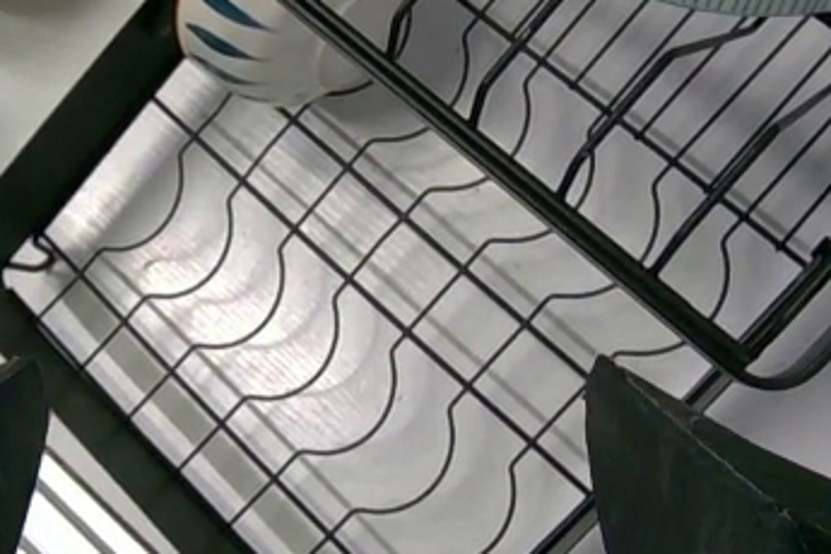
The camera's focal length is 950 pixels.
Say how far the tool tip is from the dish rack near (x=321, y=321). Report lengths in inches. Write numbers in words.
eleven inches

